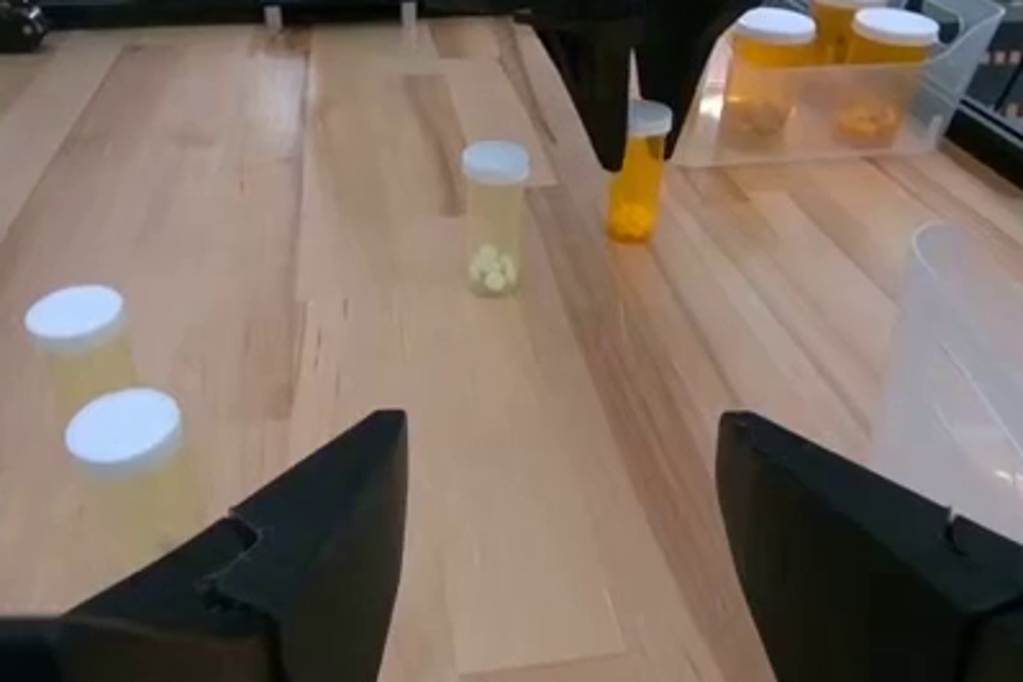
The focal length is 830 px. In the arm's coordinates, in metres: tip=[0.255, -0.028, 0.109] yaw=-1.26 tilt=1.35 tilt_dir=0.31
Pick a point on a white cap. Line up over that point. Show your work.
White cap: pixel (126, 424)
Spot straight below the gripper: below the image
Error right in the image ≈ -0.102 m
Error up in the image ≈ 0.075 m
Image right, in the arm's axes = (cos(yaw), sin(yaw)) = (cos(-1.26), sin(-1.26)) = (0.306, -0.952)
Image up, in the arm's axes = (-sin(yaw), cos(yaw)) = (0.952, 0.306)
Move = error right × image right + error up × image up = -0.102 × (0.306, -0.952) + 0.075 × (0.952, 0.306) = (0.040, 0.120) m
New position = tip + move = (0.255, -0.028) + (0.040, 0.120) = (0.295, 0.092) m
Distance to move = √(0.040² + 0.120²) = 0.126 m
Lined up before the move (within 0.02 m)? 0.126 ≥ 0.02, so no
